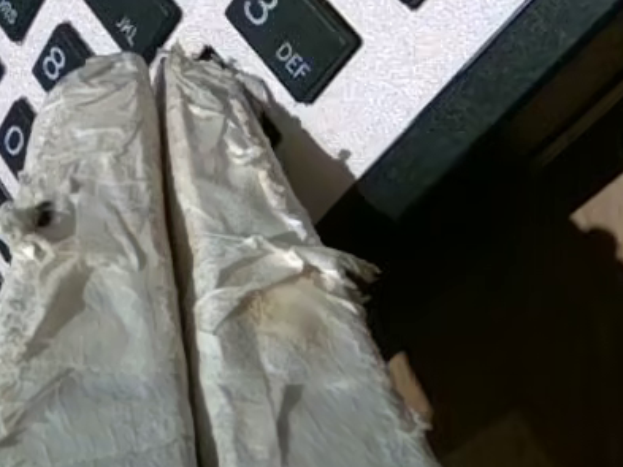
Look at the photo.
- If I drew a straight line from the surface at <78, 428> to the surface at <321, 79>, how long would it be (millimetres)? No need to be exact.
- 52 mm.
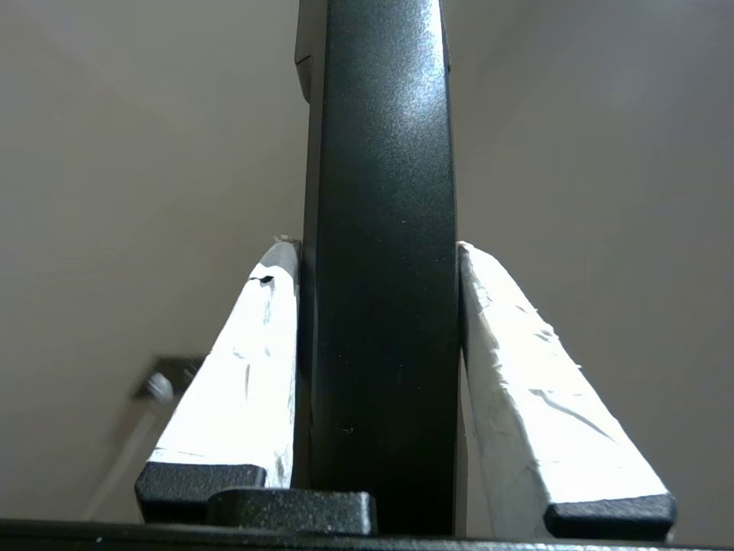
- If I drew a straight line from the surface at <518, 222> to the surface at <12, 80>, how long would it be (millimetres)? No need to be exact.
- 878 mm.
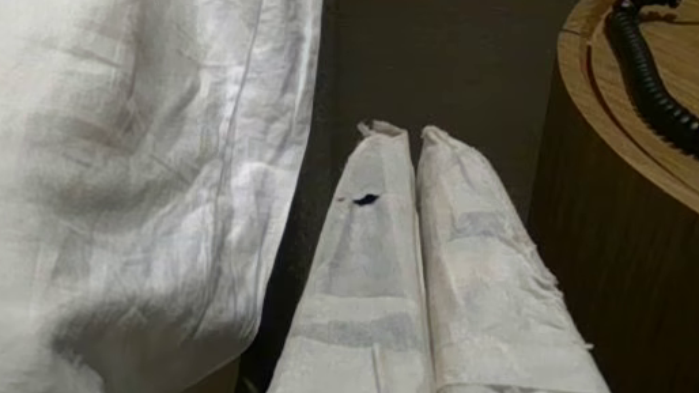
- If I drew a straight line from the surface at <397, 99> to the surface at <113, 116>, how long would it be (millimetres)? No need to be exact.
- 495 mm.
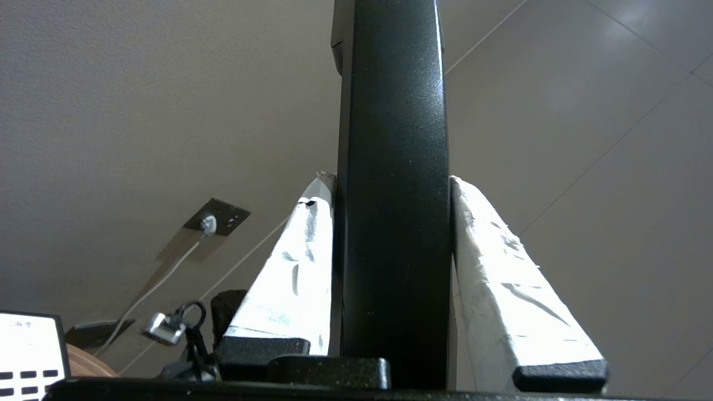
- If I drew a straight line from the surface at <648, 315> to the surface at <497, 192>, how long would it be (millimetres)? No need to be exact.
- 460 mm.
